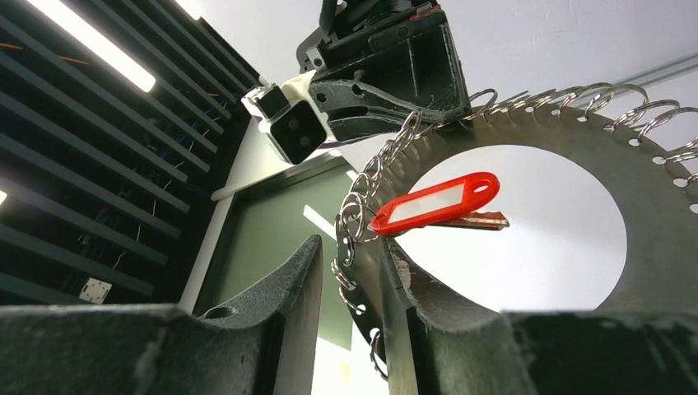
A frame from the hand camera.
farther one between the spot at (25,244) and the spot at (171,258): the spot at (171,258)
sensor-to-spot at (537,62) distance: 82.2 cm
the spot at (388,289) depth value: 10.7 cm
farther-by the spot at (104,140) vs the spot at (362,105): 135.6 cm
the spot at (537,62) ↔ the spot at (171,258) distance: 166.7 cm
